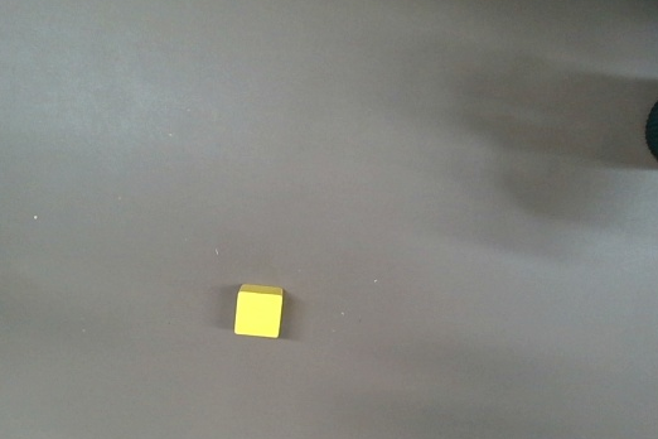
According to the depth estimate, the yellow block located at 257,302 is fifty-five centimetres from the camera.
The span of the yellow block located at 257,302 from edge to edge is five centimetres.
